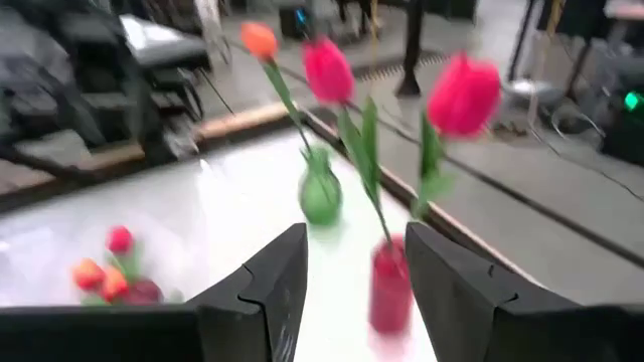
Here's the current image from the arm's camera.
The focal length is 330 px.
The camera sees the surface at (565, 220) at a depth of 6 feet.
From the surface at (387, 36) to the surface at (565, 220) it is 13 feet.
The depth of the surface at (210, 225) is 2 feet.
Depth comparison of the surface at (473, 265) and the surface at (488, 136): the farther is the surface at (488, 136).
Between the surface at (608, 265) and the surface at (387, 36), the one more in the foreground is the surface at (608, 265).
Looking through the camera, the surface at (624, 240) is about 6 feet away.
